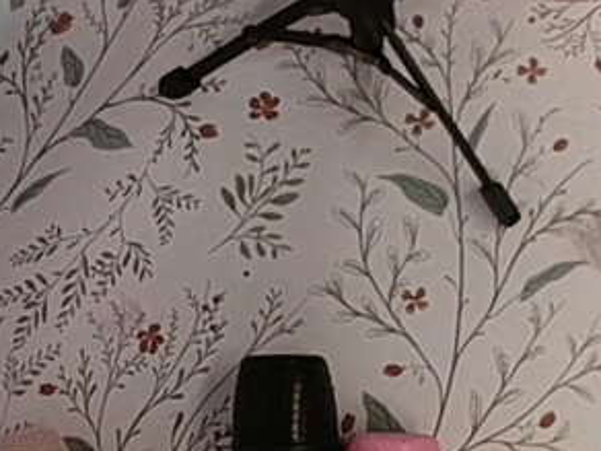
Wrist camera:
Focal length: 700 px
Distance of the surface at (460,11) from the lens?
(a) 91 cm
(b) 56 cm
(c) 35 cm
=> (c) 35 cm
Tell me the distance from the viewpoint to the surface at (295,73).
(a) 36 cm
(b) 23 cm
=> (a) 36 cm
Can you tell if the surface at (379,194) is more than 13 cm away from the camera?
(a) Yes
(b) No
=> (a) Yes
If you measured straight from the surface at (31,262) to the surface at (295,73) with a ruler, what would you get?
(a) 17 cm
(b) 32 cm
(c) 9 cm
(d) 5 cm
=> (a) 17 cm
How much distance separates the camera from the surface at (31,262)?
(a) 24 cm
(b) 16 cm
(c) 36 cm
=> (c) 36 cm
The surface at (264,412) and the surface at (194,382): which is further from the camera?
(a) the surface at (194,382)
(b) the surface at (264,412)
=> (a) the surface at (194,382)
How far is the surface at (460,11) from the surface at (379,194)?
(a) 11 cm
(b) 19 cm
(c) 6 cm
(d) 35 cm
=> (a) 11 cm
